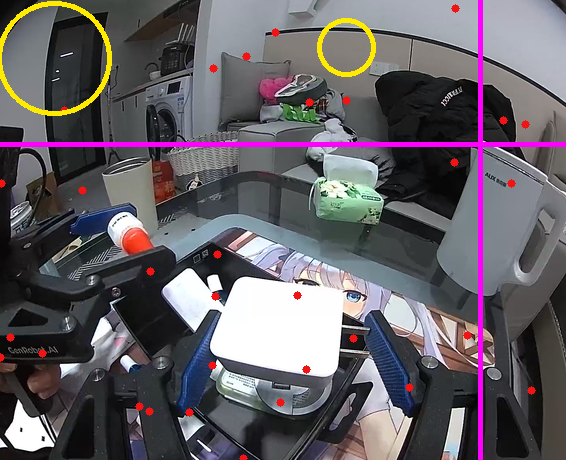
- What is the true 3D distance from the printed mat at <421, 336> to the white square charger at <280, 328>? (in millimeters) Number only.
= 218
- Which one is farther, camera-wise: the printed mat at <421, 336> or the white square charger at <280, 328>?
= printed mat
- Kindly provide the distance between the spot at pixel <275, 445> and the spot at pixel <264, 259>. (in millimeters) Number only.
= 238
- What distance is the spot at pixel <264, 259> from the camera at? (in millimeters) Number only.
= 331
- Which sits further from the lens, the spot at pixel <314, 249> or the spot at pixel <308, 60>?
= spot at pixel <308, 60>
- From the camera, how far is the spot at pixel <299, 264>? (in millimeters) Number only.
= 325
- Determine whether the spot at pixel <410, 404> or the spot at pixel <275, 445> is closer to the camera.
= spot at pixel <410, 404>
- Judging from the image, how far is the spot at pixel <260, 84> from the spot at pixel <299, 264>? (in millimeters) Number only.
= 1333
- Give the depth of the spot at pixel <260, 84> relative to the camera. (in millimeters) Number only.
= 1260
